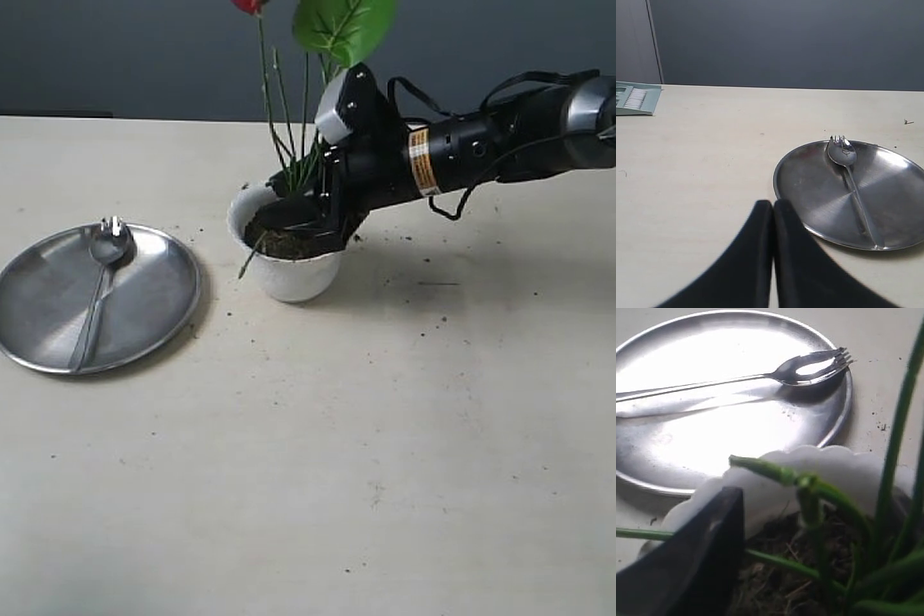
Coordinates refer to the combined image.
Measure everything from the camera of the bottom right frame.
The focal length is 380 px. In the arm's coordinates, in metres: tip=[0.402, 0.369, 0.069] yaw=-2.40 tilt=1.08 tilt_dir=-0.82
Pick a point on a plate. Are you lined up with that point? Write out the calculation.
Plate: at (635, 453)
Spot straight below the gripper: (813, 611)
Gap right in the picture ≈ -0.124 m
Gap up in the picture ≈ 0.104 m
Picture right, in the arm's axes = (cos(yaw), sin(yaw)) = (cos(-2.40), sin(-2.40)) = (-0.737, -0.675)
Picture up, in the arm's axes = (-sin(yaw), cos(yaw)) = (0.675, -0.737)
Move = gap right × picture right + gap up × picture up = -0.124 × (-0.737, -0.675) + 0.104 × (0.675, -0.737) = (0.162, 0.007) m
New position = tip + move = (0.402, 0.369) + (0.162, 0.007) = (0.564, 0.376) m
Length of the move = √(0.162² + 0.007²) = 0.162 m
Lined up (within 0.02 m)? 0.162 ≥ 0.02, so no
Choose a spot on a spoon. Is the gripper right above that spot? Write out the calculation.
Spoon: at (722, 382)
Spot straight below the gripper: (813, 611)
Gap right in the picture ≈ -0.077 m
Gap up in the picture ≈ 0.180 m
Picture right, in the arm's axes = (cos(yaw), sin(yaw)) = (cos(-2.40), sin(-2.40)) = (-0.737, -0.675)
Picture up, in the arm's axes = (-sin(yaw), cos(yaw)) = (0.675, -0.737)
Move = gap right × picture right + gap up × picture up = -0.077 × (-0.737, -0.675) + 0.180 × (0.675, -0.737) = (0.178, -0.081) m
New position = tip + move = (0.402, 0.369) + (0.178, -0.081) = (0.580, 0.288) m
Length of the move = √(0.178² + (-0.081)²) = 0.196 m
Lined up (within 0.02 m)? 0.196 ≥ 0.02, so no
